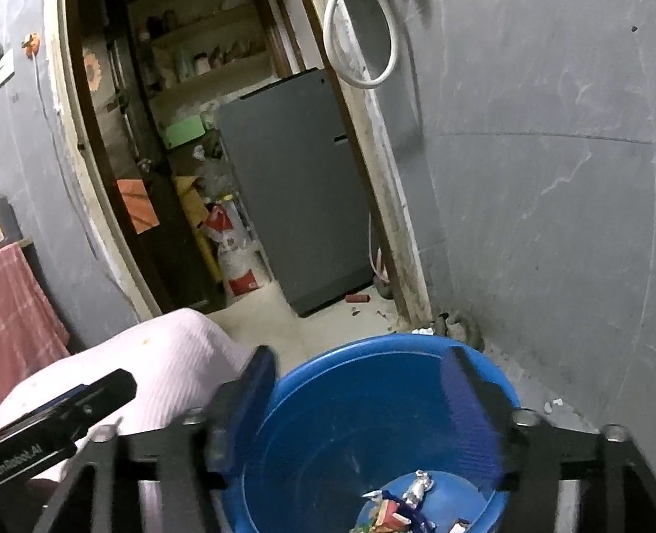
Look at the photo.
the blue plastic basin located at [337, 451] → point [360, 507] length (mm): 125
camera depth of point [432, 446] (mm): 389
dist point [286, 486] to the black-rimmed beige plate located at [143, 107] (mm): not in this picture
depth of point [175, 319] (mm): 385
